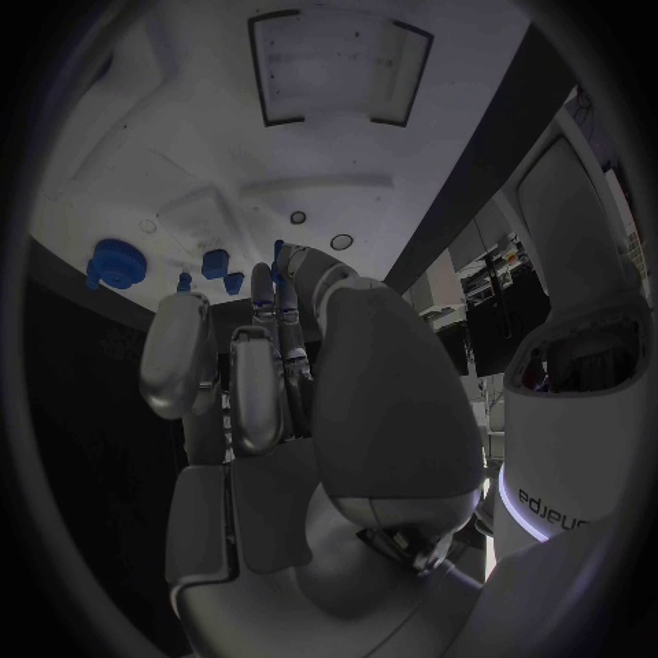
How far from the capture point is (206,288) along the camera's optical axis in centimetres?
20.8

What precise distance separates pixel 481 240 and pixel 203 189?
107.3cm

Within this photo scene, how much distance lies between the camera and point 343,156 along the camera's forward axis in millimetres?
97

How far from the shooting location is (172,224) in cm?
10.6

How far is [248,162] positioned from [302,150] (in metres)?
0.033

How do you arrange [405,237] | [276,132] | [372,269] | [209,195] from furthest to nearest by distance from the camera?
[372,269], [405,237], [209,195], [276,132]

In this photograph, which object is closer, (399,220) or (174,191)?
(174,191)

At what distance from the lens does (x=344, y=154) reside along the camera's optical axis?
0.313ft

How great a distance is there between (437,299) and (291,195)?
56.22 inches

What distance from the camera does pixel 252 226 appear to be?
0.133m

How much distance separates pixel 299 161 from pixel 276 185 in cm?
2.1

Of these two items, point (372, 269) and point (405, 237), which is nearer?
point (405, 237)

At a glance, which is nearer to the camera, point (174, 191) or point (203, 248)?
point (174, 191)

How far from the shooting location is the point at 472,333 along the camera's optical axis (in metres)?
0.911

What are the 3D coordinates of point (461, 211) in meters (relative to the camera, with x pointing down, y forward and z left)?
(-0.097, 0.146, -0.142)

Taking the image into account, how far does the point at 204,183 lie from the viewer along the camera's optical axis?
0.091m

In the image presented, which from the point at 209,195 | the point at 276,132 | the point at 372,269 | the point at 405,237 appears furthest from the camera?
the point at 372,269

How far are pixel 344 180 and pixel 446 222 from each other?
5.12 inches

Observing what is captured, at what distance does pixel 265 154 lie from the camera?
88mm

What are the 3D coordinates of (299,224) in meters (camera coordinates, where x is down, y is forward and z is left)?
(-0.067, 0.139, 0.020)

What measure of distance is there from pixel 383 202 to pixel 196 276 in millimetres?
202

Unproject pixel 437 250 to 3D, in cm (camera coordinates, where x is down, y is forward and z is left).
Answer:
(-8.5, 21.4, -15.4)

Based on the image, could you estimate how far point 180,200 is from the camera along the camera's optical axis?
0.094 metres
